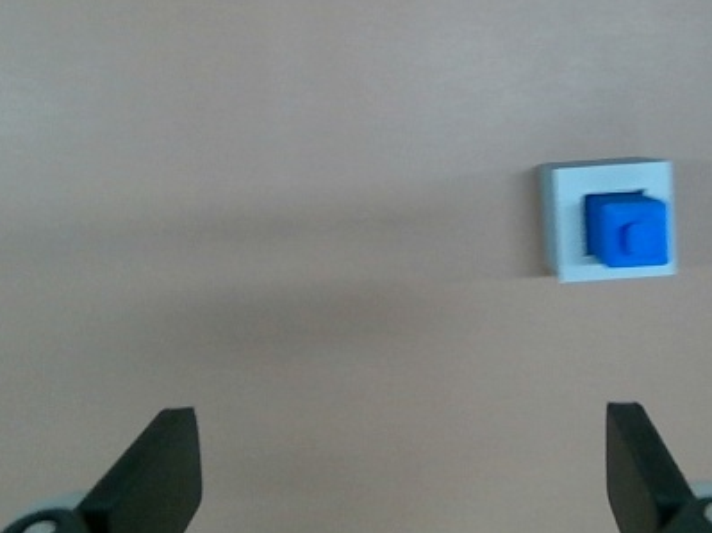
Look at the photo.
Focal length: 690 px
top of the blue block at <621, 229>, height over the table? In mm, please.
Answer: 144
